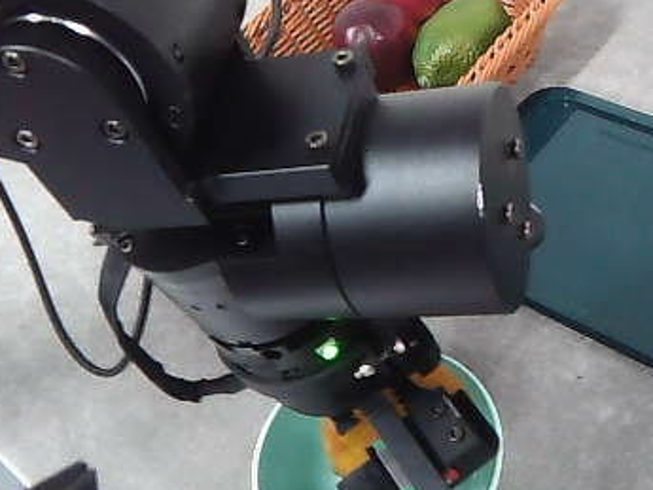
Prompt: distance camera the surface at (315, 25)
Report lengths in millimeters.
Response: 645 mm or so.

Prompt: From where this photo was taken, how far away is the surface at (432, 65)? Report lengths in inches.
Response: It's 22.3 in away.

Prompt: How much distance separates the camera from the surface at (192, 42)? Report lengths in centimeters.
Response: That's 21.2 cm.

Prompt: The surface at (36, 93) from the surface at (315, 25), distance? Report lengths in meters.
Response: That's roughly 0.463 m.

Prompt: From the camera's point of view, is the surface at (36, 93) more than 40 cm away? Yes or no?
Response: no

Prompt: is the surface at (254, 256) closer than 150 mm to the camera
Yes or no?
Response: no

